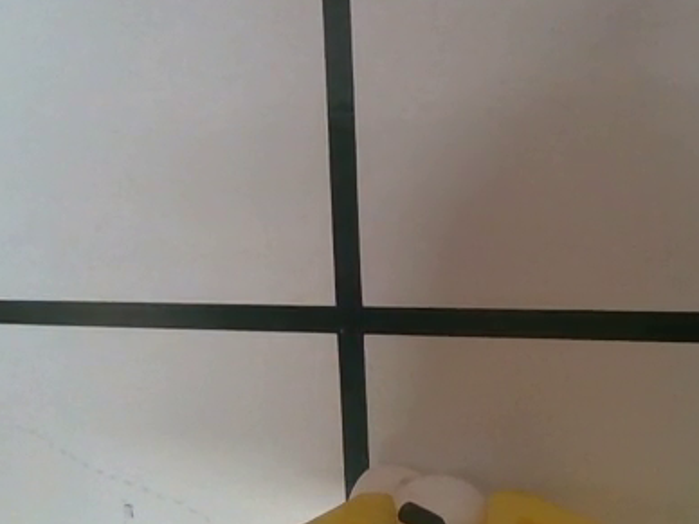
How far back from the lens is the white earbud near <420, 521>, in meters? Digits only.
0.09
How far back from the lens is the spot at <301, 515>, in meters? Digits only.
0.11
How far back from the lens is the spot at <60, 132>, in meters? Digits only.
0.11
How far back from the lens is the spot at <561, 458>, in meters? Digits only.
0.09
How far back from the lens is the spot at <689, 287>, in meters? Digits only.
0.09
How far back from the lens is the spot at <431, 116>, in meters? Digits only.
0.09
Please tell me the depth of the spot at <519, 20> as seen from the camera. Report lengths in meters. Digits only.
0.09
